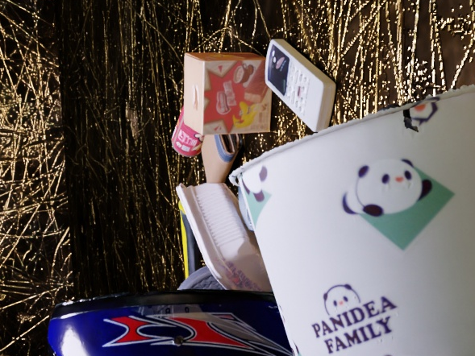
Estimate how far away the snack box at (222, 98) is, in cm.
94.6
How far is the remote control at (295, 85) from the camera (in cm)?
83.8
